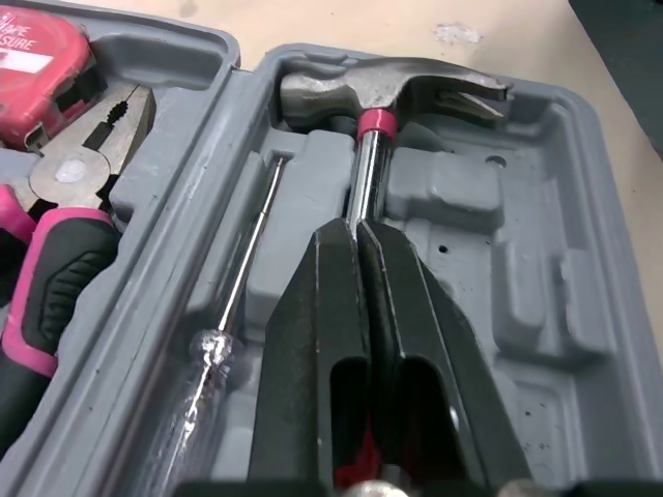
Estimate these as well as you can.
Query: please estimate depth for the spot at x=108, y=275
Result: I'd estimate 9.7 cm.
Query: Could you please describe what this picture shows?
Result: A dark gripper reaches over an open grey plastic tool case holding a claw hammer, a thin tool with a clear handle, pliers with pink and black grips, and a red tape measure.
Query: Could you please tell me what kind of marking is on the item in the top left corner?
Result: White lettering on red
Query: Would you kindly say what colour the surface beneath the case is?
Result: Light tan or beige
